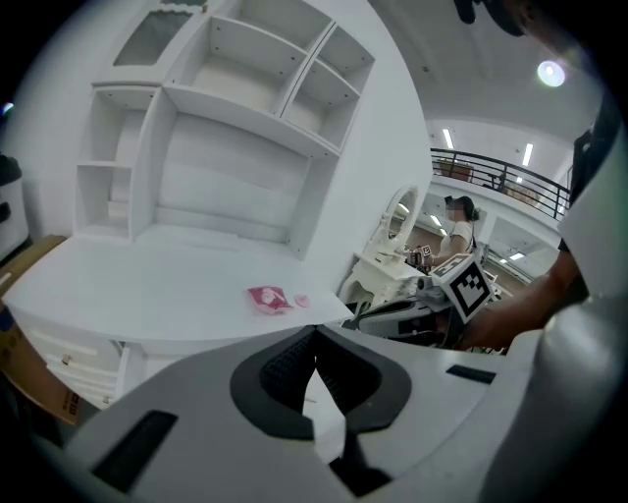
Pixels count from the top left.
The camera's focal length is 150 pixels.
the depth at point 315,268?
Answer: Approx. 1.144 metres.
So how far away from us is point 183,243 in this picture?
Answer: Approx. 0.450 metres.
Quick one: depth of point 235,186?
Answer: Approx. 0.626 metres.
